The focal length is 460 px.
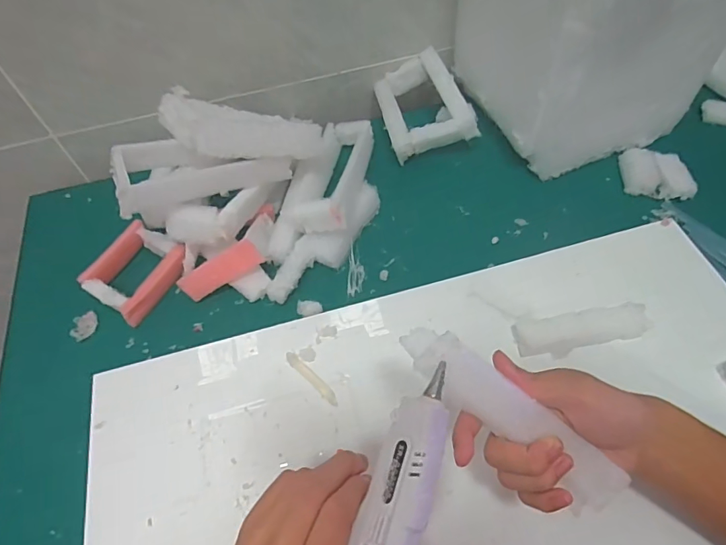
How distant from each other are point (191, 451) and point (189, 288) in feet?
0.520

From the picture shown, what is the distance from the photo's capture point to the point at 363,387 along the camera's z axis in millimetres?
409

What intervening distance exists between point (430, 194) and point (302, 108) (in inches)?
8.60

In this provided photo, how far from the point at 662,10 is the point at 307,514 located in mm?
508

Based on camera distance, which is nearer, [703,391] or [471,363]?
[471,363]

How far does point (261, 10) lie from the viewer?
530mm

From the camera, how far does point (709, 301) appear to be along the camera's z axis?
1.408 feet

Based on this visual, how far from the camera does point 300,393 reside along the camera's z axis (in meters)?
0.411

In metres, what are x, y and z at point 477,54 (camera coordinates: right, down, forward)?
(0.139, -0.262, 0.553)

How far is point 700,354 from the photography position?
0.399 metres

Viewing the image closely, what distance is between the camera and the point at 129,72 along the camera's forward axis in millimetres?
530

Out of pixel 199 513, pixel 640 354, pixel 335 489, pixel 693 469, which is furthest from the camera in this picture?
pixel 640 354

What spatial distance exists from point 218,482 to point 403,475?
199 millimetres

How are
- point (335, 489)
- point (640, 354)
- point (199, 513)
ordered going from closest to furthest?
point (335, 489), point (199, 513), point (640, 354)

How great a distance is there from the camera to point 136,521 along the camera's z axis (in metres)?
0.364

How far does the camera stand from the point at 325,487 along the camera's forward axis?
26.0 centimetres

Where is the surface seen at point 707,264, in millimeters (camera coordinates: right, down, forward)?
(346, -8, 451)

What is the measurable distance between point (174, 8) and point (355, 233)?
0.998 ft

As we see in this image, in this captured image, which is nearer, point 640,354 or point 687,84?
point 640,354

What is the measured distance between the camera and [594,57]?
1.405 ft

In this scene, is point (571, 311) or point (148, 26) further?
point (148, 26)

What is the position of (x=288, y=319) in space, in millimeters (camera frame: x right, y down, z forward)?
(-73, 46, 460)

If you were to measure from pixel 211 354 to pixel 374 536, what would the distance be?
248 mm
